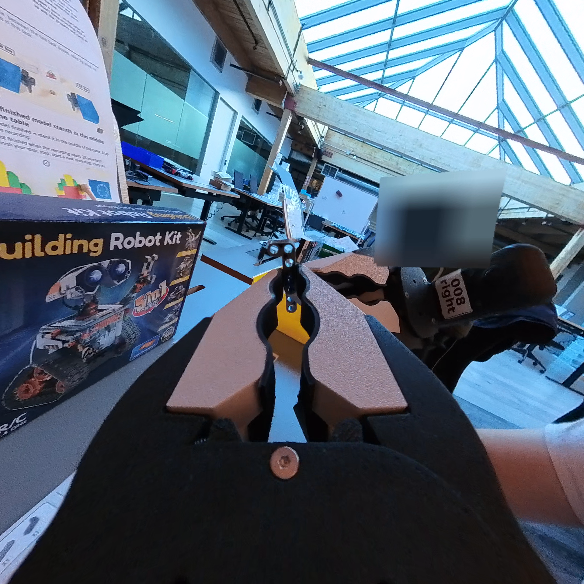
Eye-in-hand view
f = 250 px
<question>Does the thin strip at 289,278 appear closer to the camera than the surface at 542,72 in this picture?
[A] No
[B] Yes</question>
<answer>B</answer>
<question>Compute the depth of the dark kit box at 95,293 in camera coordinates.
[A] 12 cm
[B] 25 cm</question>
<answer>B</answer>
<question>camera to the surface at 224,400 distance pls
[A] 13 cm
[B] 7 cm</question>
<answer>B</answer>
